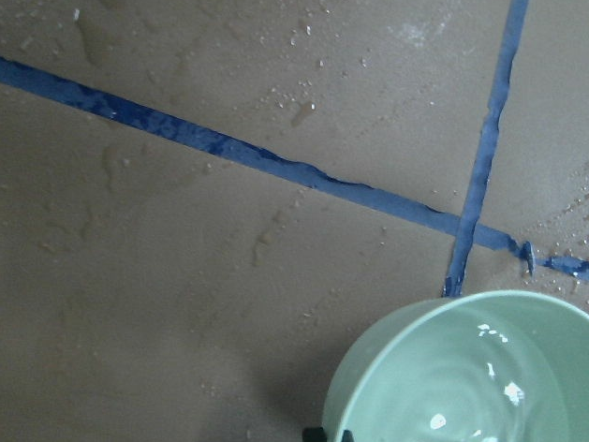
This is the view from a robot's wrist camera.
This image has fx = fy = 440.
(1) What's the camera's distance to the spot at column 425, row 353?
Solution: ~19.7 cm
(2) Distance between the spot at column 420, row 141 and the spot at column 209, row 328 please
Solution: ~13.0 cm
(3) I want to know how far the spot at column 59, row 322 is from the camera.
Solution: ~17.3 cm
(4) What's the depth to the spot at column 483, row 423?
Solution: ~20.5 cm
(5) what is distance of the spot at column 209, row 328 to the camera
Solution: ~18.6 cm
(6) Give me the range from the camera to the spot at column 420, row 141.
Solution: ~20.9 cm
